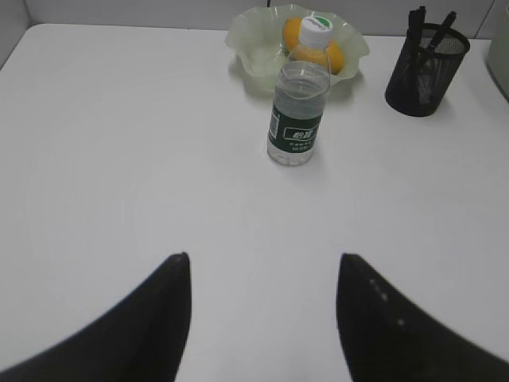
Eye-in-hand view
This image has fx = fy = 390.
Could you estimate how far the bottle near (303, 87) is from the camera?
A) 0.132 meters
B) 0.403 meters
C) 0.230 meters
B
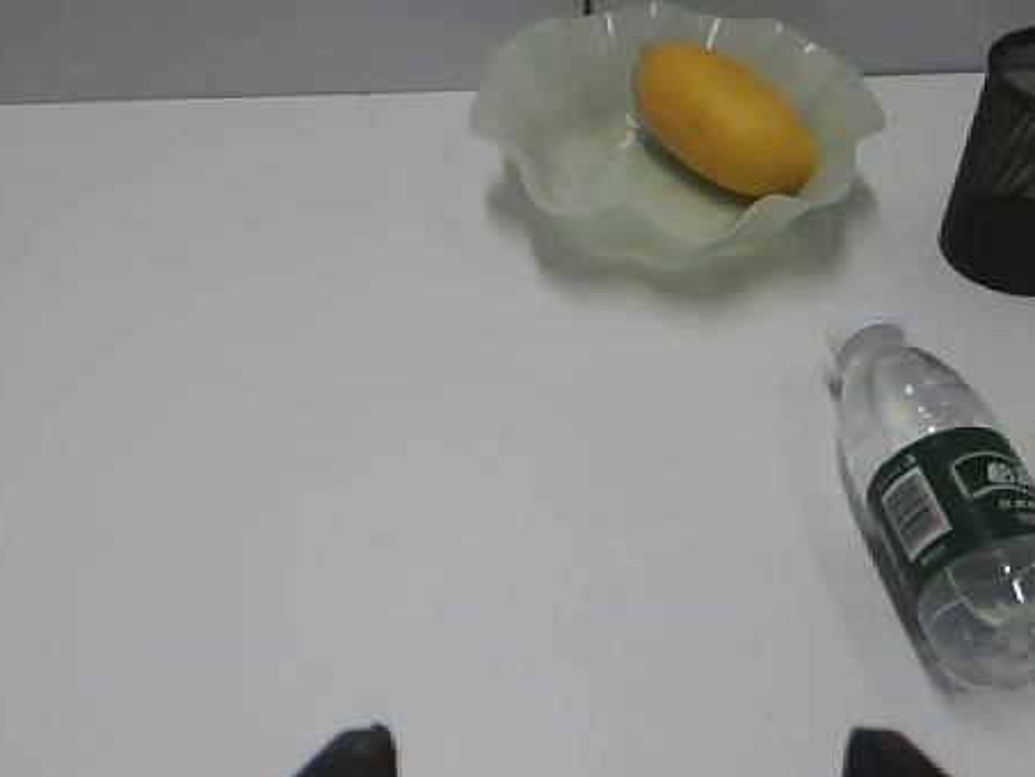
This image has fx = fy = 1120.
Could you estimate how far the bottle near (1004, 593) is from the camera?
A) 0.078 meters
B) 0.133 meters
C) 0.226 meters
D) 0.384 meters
D
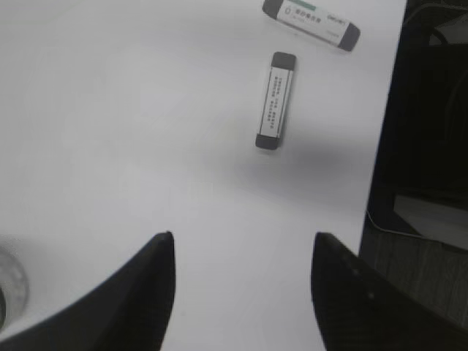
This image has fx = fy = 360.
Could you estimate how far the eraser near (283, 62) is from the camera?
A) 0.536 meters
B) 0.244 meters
B
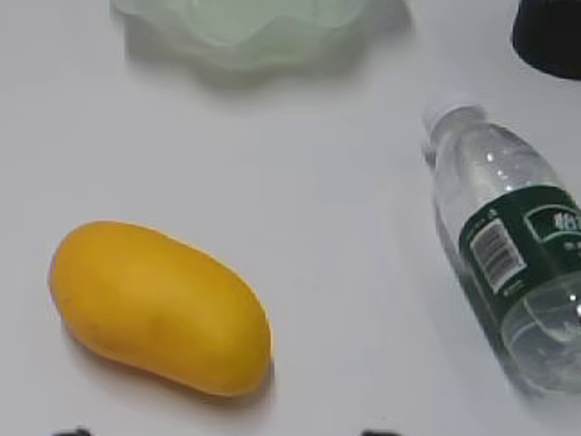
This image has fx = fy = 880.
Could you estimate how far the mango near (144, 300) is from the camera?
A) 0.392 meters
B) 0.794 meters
A
